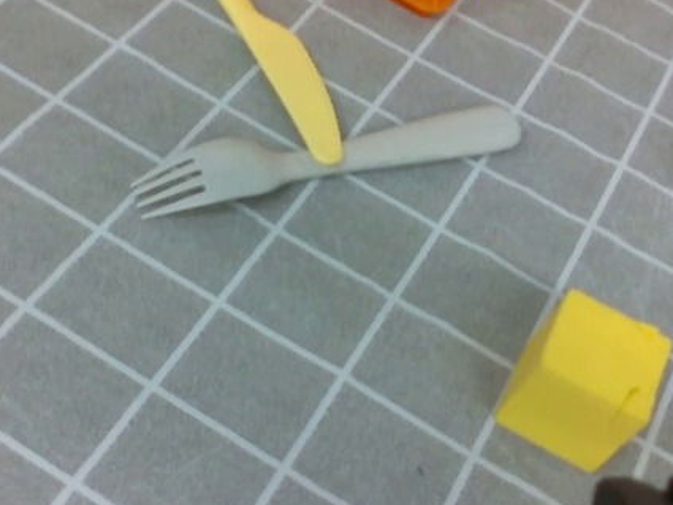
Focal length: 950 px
Say whether pixel (27, 165) is located less than 800 mm from the camera that shot this.
A: No B: Yes
=> B
please estimate depth for the yellow cube at (586, 379)
A: 31 mm B: 136 mm C: 65 mm D: 288 mm
=> D
does the camera sit more than 300 mm from pixel (520, 246)
A: No B: Yes
=> B
Need depth of pixel (502, 423) from the camera.
A: 313 mm B: 202 mm
=> A
I'd like the distance from the camera to pixel (529, 323).
A: 161 mm B: 340 mm
=> B
Depth estimate for pixel (5, 220), please.
A: 312 mm B: 448 mm
=> A
